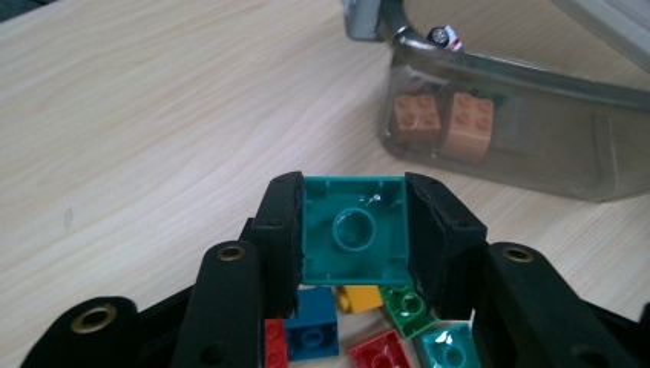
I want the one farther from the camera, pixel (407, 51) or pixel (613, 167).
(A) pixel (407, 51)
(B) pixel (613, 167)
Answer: B
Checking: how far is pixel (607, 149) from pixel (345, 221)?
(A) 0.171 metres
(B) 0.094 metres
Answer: A
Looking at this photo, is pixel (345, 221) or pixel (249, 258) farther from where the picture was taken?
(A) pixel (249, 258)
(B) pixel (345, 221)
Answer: B
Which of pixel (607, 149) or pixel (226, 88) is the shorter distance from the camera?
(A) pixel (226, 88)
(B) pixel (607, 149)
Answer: B
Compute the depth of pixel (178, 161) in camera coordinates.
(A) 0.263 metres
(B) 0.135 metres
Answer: A
